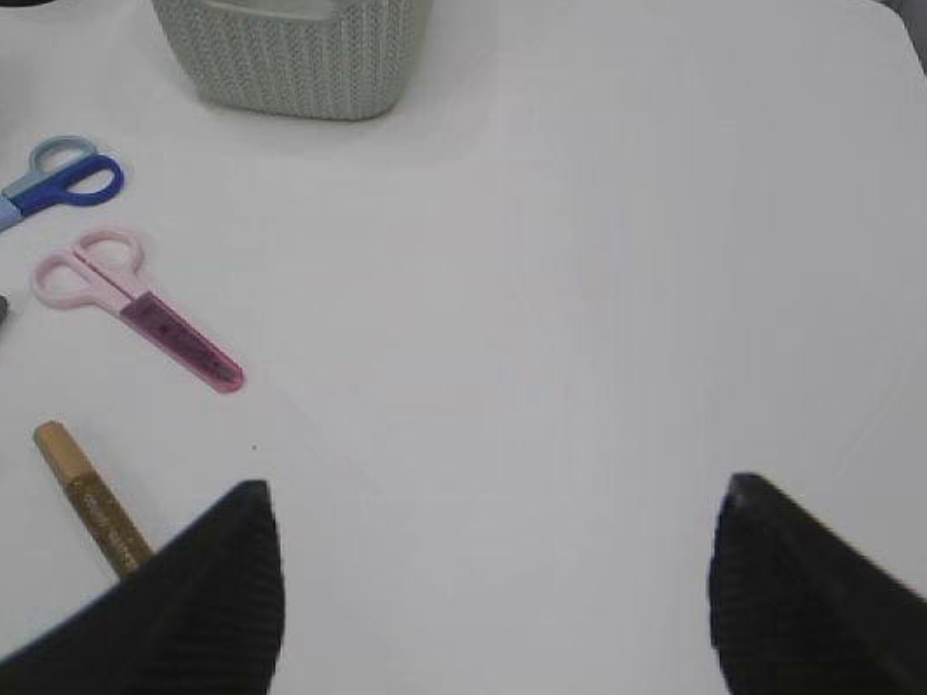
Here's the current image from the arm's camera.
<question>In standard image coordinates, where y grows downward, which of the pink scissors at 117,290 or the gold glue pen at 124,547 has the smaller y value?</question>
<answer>the pink scissors</answer>
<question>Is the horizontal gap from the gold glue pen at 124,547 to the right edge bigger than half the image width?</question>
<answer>yes</answer>
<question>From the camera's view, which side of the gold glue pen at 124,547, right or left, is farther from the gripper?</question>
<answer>left</answer>
